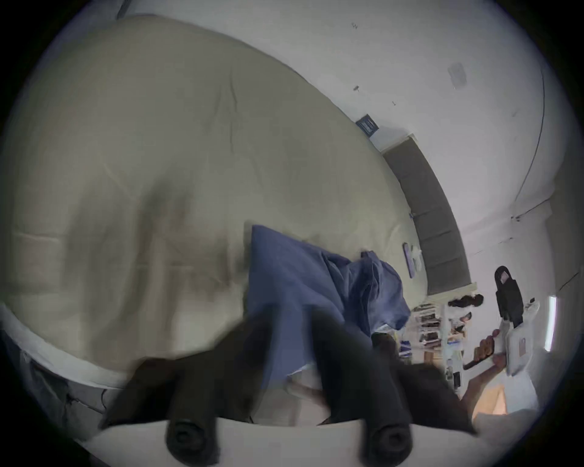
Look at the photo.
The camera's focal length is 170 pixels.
- Along the viewing direction, how far away is pixel (210, 94)?
- 21.3 centimeters.
- how far behind pixel (239, 294), depth-wise, is pixel (238, 164)?
- 5.0 centimeters.
- Does pixel (395, 165) or pixel (303, 138) sit farther from the camera?
- Pixel (395, 165).
- How much more distant from the viewpoint is pixel (412, 167) than pixel (378, 214)?
- 43.1 centimeters.
- Judging from the image, how far is pixel (238, 164) from pixel (239, 294)?
- 16.4 centimeters.
- Roughly how far is pixel (395, 165) from pixel (378, 214) in the actual scene?
- 84.5 centimeters.
- What's the as-the-crow-flies distance from pixel (210, 94) to pixel (412, 167)?
- 127.3 centimeters.
